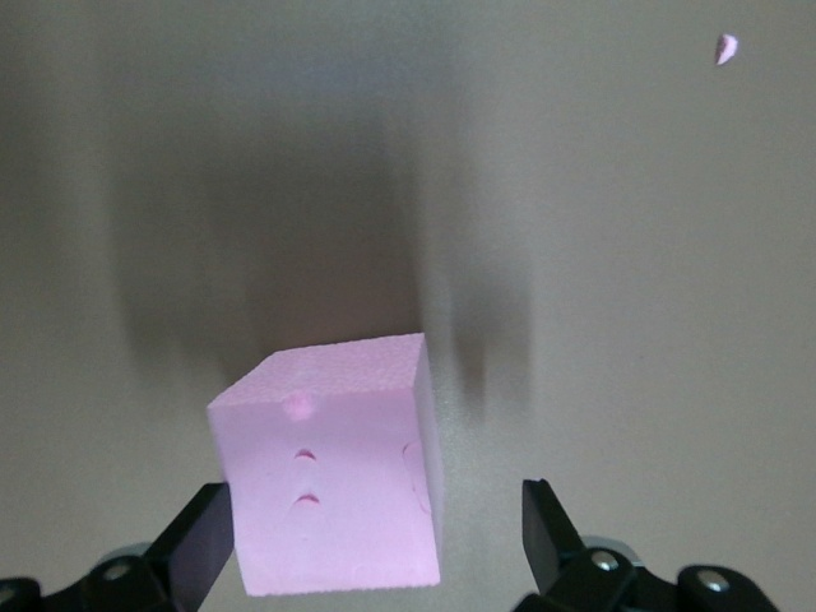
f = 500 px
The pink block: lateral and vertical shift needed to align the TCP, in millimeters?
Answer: left 13, then up 25
